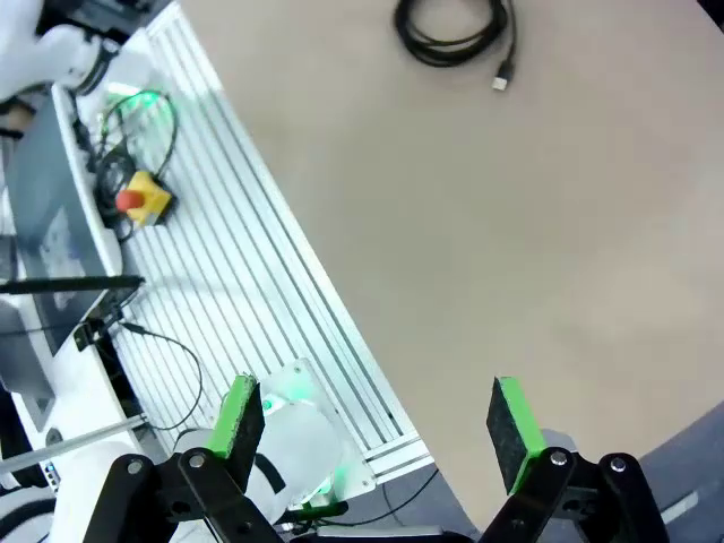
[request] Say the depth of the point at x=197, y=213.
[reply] ~27.0 inches
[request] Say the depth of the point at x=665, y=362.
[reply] ~13.5 inches
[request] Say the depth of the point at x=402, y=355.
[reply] ~16.9 inches
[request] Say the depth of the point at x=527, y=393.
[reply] ~15.4 inches
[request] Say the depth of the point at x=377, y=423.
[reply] ~23.4 inches
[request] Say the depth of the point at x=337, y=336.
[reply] ~24.0 inches
